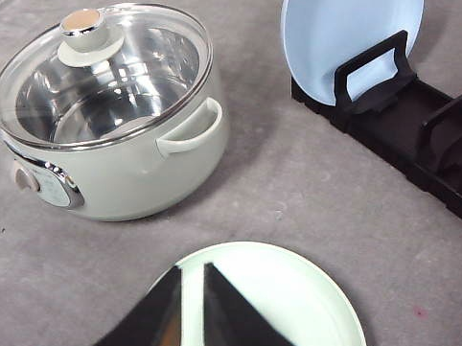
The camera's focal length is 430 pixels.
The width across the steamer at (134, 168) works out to 225 mm.
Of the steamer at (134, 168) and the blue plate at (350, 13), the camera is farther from the blue plate.
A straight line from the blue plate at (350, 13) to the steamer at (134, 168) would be 314 mm long.
